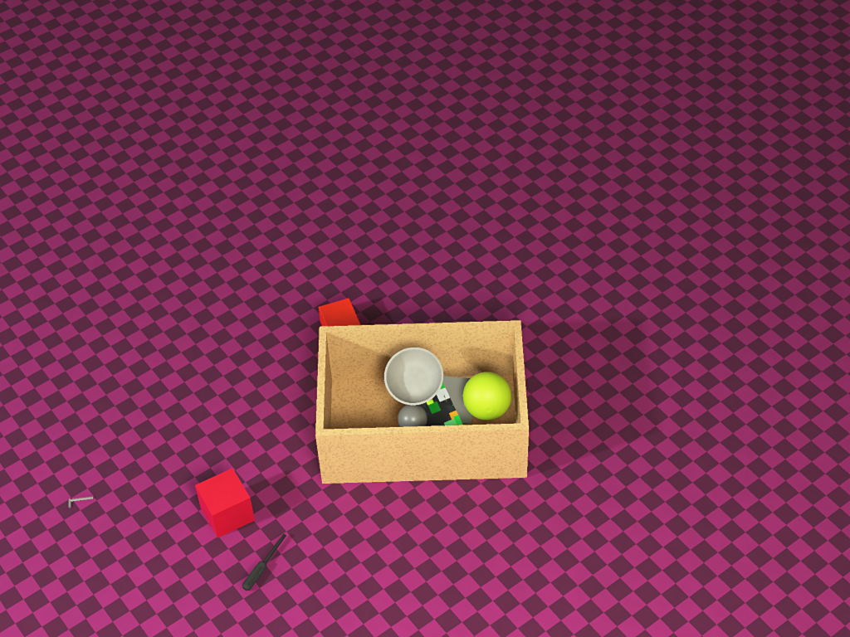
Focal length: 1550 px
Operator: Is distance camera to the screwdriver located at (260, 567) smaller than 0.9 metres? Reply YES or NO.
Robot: NO
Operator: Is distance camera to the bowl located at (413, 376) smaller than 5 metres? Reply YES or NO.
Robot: YES
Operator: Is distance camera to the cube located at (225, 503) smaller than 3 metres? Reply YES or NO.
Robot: YES
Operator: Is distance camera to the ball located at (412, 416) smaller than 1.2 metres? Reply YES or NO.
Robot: NO
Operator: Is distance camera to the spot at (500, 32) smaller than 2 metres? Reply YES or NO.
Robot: NO
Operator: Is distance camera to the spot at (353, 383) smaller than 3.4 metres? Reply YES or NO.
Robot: YES
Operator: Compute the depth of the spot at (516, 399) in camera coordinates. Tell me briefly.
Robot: Depth: 2.3 metres.
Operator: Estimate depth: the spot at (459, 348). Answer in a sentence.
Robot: It's roughly 2.3 metres from the lens.
